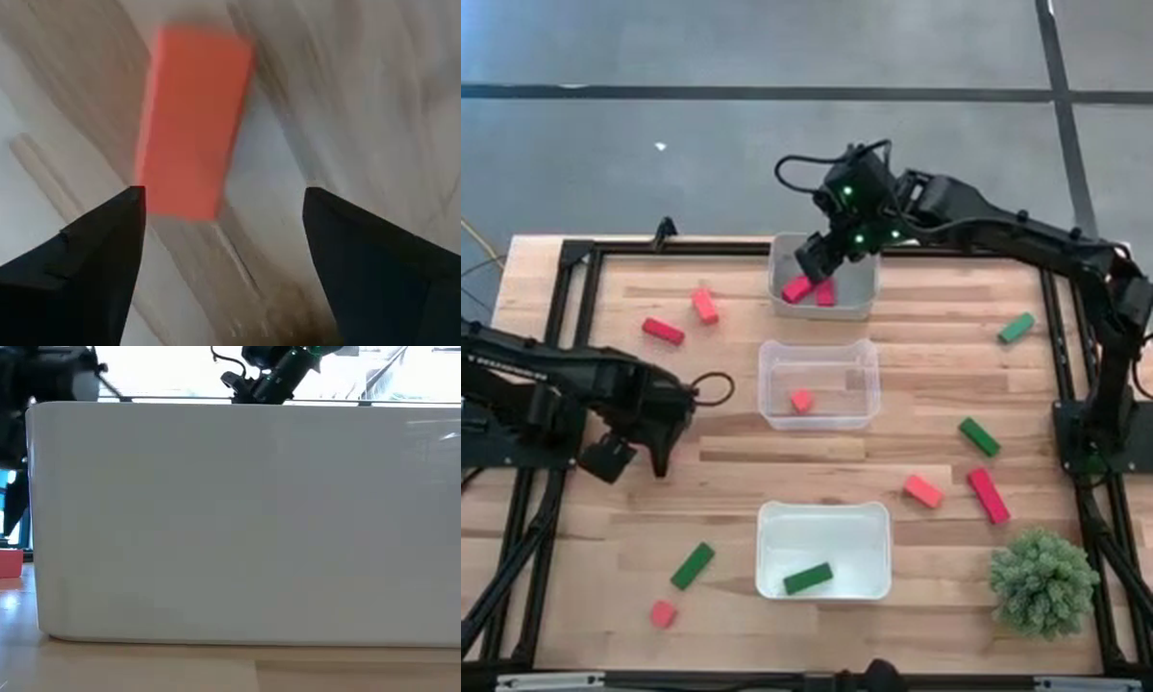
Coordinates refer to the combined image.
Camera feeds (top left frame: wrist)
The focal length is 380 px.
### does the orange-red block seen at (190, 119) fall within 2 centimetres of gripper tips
No.

